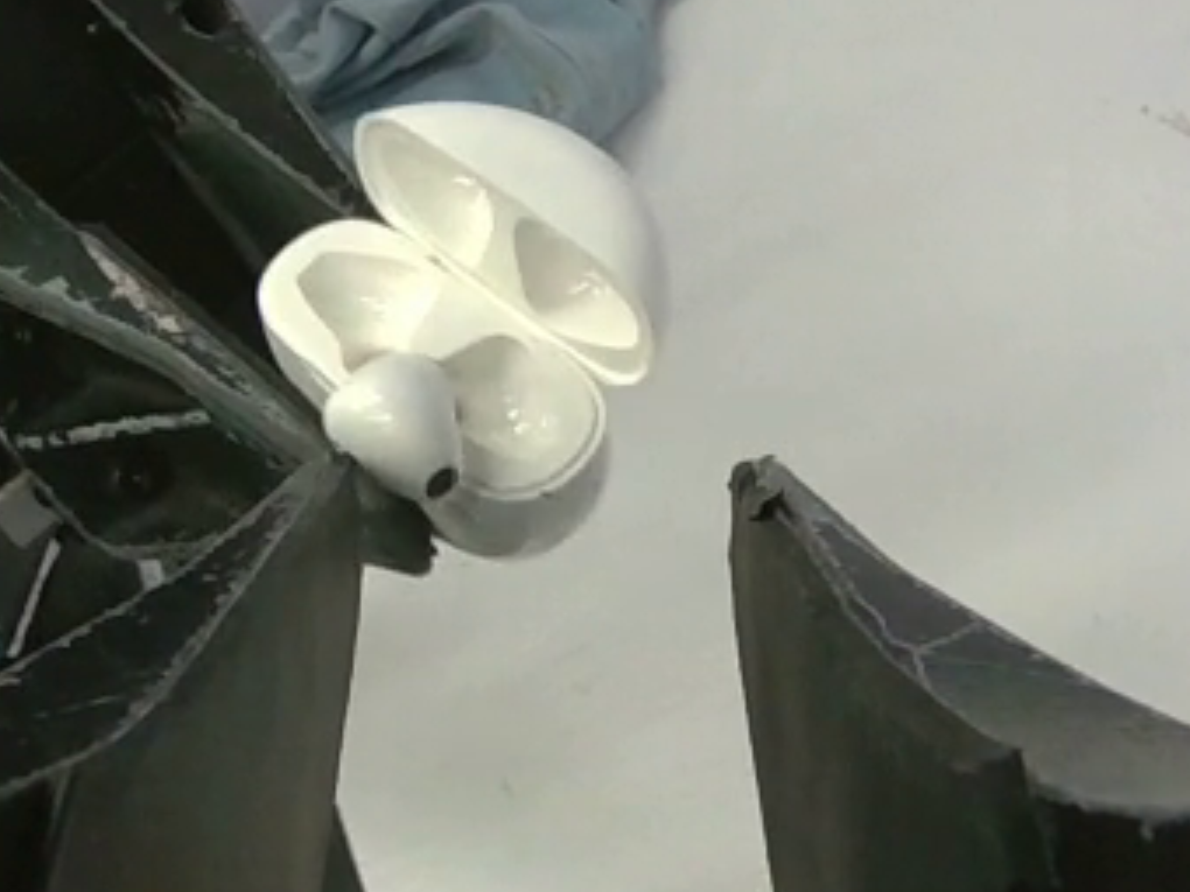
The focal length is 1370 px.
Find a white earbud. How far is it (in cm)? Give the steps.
Location: (390, 418)
Edge pixels: (355, 372), (461, 478)
Size in the image = sqrt((461 - 355)^2 + (478 - 372)^2) = 150 px
Physical size: about 1.7 cm
Depth = focal length * physical size / size in the image = 1370 * 1.7 / 150 = 15.5 cm
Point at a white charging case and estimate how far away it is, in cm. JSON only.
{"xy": [512, 260], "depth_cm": 15.6}
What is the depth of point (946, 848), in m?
0.067
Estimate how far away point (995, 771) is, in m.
0.067
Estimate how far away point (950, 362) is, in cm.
53.7
